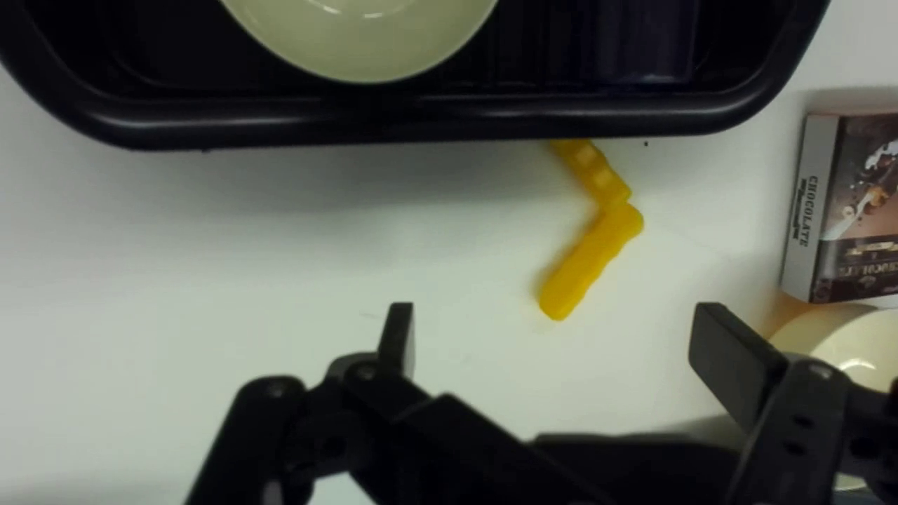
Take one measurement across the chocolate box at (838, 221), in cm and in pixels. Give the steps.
Actual size ≈ 7.5 cm
Endpoints: (838, 111), (838, 301)
Size in pixels = 301 − 111 = 190 px
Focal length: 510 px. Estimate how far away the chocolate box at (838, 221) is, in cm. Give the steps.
Depth = focal length × actual size ÷ size in pixels = 510 × 7.5 ÷ 190 = 20.1 cm
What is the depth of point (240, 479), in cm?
8.5
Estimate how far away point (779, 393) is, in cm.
10.1
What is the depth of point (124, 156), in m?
0.169
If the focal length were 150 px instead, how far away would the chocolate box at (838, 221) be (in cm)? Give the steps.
Depth = focal length × actual size ÷ size in pixels = 150 × 7.5 ÷ 190 = 5.9 cm
